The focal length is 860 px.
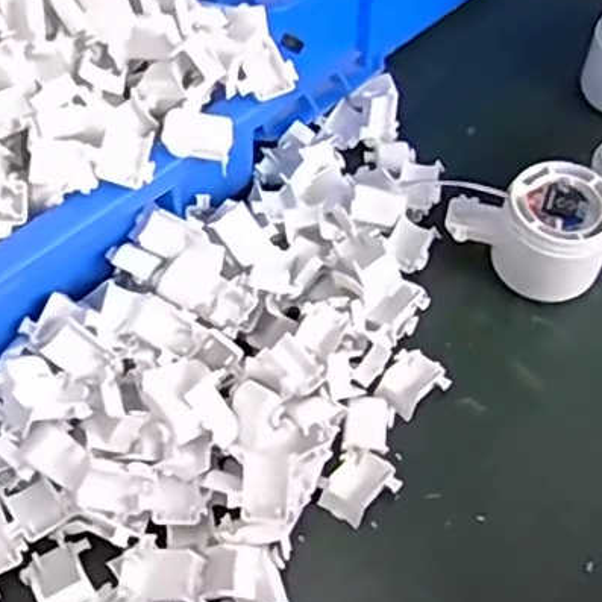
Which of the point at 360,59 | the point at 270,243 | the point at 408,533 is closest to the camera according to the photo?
the point at 408,533

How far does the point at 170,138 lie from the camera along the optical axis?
1.285 ft

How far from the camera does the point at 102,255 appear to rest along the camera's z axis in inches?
16.31

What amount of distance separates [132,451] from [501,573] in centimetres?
16.9

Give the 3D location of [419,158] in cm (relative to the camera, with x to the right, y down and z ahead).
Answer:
(6.9, -8.3, 49.9)

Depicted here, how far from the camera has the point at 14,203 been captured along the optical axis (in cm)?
37.8

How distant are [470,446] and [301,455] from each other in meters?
0.09

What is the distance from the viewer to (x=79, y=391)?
37.6 centimetres

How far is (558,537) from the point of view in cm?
38.1

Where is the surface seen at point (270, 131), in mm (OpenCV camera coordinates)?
(-17, -99, 505)

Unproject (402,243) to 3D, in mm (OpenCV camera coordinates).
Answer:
(55, -31, 464)

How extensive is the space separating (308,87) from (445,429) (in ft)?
0.74

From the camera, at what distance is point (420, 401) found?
1.343ft

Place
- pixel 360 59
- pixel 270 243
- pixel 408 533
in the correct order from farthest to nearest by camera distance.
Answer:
pixel 360 59 > pixel 270 243 > pixel 408 533

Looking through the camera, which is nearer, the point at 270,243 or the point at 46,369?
the point at 46,369

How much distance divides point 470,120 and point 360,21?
0.09 m

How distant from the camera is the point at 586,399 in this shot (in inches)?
16.74

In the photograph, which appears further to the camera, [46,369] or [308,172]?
[308,172]

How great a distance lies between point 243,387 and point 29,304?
0.11 metres

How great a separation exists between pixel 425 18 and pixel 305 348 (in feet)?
0.93

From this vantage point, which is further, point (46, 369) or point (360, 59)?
point (360, 59)

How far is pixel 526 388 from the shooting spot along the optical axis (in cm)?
42.7

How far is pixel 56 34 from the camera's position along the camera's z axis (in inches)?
15.86
